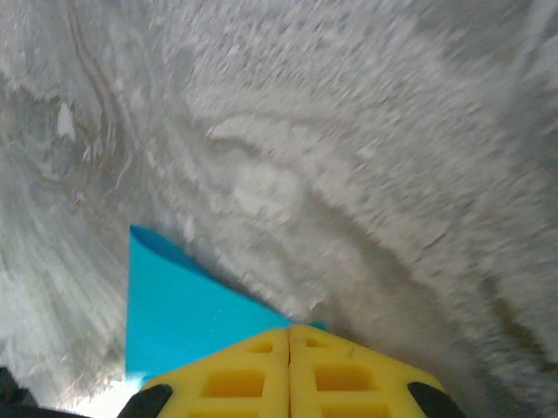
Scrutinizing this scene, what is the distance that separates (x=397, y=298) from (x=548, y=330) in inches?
1.02

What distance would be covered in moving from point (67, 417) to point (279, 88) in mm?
155

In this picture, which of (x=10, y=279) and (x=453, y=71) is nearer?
(x=453, y=71)

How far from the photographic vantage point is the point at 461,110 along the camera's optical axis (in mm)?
64

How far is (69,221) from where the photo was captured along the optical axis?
19.1 centimetres

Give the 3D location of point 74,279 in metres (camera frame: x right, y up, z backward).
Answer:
(-0.107, -0.037, -0.195)

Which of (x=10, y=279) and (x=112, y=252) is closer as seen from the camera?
(x=112, y=252)

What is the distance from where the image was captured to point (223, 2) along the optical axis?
100mm

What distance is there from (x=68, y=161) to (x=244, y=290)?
0.128 m

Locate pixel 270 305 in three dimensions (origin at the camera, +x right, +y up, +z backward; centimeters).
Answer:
(-0.2, -2.6, -10.2)

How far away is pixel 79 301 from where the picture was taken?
0.195 meters

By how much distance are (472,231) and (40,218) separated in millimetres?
234

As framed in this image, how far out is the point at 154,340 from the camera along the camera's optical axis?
139 millimetres

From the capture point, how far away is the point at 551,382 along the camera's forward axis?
6.0cm

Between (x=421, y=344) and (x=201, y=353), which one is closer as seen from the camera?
(x=421, y=344)

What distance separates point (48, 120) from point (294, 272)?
17.0 cm

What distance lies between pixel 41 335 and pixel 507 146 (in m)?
0.285

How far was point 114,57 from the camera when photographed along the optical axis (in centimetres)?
14.2

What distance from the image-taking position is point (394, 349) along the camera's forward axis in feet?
0.258

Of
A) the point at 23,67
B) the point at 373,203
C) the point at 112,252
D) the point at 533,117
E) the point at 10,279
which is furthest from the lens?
the point at 10,279

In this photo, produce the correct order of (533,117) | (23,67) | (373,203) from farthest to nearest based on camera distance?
1. (23,67)
2. (373,203)
3. (533,117)

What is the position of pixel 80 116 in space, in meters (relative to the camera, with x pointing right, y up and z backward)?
(-0.090, 0.042, -0.168)

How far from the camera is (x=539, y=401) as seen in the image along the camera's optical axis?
0.062 meters
